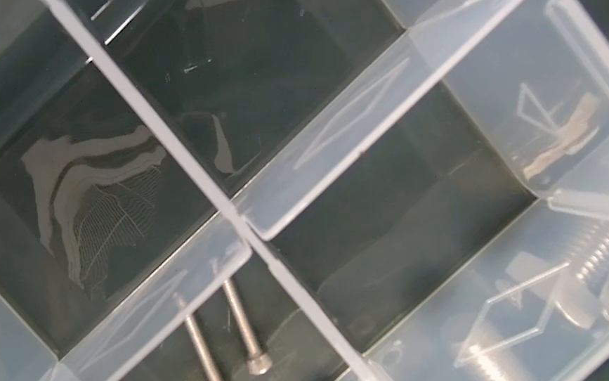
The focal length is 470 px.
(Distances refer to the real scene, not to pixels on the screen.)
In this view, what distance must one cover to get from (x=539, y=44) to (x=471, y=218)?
0.059 meters

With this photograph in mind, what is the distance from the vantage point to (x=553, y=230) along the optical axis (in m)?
0.150

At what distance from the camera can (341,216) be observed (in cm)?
15.3

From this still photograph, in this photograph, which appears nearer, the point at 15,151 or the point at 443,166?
the point at 15,151

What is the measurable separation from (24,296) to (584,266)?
0.153m

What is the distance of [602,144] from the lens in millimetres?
126

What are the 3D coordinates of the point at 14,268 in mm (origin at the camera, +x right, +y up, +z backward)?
(-90, -23, -131)

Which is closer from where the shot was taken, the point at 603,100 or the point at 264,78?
the point at 603,100

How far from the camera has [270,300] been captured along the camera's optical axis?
15.1cm

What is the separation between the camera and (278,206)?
0.337ft

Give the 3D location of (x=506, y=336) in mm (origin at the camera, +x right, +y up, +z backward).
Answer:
(47, -34, -129)

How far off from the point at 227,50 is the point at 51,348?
0.103 m

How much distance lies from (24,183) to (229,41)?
0.075 metres

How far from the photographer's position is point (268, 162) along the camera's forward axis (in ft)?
0.478

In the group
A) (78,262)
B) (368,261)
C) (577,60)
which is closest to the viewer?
(577,60)

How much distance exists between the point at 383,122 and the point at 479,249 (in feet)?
0.267

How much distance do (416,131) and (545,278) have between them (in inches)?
1.99

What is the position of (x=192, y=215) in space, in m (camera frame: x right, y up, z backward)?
(-0.035, -0.007, -0.143)

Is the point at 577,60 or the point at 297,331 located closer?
the point at 577,60

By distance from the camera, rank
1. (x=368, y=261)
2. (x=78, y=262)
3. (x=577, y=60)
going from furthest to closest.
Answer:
1. (x=368, y=261)
2. (x=78, y=262)
3. (x=577, y=60)

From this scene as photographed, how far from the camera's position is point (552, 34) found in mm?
113

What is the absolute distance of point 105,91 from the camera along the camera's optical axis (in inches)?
5.27

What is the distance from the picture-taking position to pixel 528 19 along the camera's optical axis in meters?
0.115
